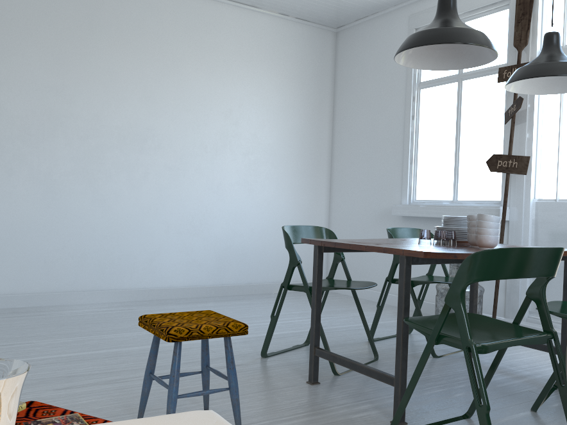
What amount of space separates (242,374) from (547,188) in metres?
3.41

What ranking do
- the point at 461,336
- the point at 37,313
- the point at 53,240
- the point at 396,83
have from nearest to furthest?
the point at 461,336 → the point at 37,313 → the point at 53,240 → the point at 396,83

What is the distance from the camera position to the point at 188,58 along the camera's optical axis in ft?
22.3

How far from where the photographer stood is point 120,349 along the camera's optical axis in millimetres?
4329

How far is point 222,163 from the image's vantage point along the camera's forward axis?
7079 mm

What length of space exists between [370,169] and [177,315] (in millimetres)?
4873

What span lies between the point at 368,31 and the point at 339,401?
5.43 meters

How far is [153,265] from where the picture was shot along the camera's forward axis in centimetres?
663

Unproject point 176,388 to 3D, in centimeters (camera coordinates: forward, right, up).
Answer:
(257, -49, -80)

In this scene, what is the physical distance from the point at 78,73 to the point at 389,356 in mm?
4336

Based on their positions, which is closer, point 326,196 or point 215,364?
point 215,364

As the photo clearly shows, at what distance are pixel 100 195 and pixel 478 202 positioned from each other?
407 cm

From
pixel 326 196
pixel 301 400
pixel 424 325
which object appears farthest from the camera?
pixel 326 196

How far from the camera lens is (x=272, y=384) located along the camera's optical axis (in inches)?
142

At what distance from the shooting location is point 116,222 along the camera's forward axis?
20.9ft

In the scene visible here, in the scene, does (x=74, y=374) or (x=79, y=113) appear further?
(x=79, y=113)

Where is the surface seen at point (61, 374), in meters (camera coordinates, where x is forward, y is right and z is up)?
(3.63, -1.42, -1.03)

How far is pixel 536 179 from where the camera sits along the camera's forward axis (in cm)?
543

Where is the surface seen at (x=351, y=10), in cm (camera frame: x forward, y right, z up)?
(723, 87, 257)

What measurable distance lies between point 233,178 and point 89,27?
238cm

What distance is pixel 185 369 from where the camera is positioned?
3.85 m

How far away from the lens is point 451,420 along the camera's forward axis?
3077 mm

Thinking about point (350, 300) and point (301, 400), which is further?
point (350, 300)
